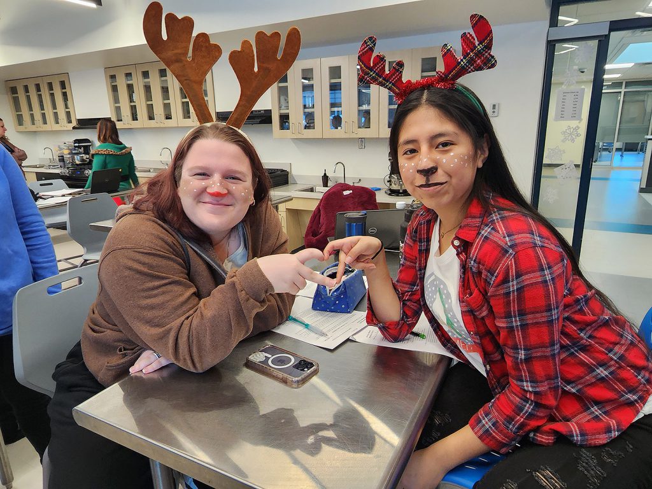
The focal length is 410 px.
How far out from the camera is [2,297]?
1483 mm

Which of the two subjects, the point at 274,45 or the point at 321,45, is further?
the point at 321,45

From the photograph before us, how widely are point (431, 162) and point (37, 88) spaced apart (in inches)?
312

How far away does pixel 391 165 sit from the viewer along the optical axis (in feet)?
3.99

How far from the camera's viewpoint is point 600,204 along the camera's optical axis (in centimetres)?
684

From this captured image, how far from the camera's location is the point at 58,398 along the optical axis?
3.54 ft

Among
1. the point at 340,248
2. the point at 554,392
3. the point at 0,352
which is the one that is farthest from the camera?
the point at 0,352

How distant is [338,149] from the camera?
471cm

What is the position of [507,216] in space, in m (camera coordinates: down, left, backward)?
(-0.06, -0.41, -0.93)

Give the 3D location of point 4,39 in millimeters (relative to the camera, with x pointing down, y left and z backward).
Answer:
(-2752, 4305, -5523)

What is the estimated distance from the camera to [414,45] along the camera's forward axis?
13.5ft

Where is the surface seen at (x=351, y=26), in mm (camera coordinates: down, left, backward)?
(-1981, -228, -3744)

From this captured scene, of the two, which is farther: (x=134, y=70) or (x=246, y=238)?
(x=134, y=70)

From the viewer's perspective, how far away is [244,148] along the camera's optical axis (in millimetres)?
1146

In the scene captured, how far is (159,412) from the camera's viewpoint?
833 mm

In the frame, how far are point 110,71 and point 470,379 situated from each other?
613 cm

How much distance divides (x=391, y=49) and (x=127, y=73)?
11.6 ft

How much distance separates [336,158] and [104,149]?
2485 millimetres

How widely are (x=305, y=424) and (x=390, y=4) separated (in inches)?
129

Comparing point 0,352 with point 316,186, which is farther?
point 316,186

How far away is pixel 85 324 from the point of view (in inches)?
45.0

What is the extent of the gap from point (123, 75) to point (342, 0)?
3556mm

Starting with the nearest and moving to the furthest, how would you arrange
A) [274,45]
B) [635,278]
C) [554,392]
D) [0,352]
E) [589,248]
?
[554,392]
[274,45]
[0,352]
[635,278]
[589,248]
